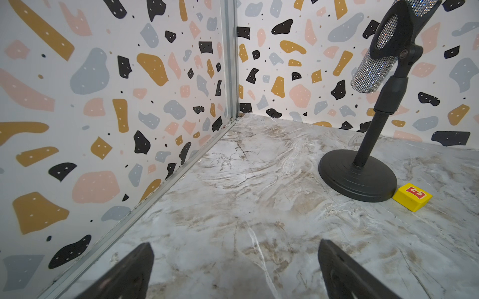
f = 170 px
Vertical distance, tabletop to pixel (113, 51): 18.8 cm
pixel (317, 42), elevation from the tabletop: 17.4 cm
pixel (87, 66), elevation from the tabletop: 17.7 cm
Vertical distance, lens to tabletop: 20.7 cm
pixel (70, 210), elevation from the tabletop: 2.5 cm
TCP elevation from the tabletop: 11.1 cm
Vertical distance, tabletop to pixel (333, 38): 18.0 cm
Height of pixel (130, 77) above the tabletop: 15.4 cm
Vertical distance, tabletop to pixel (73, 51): 19.3 cm
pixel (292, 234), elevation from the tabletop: 0.0 cm
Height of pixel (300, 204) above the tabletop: 0.0 cm
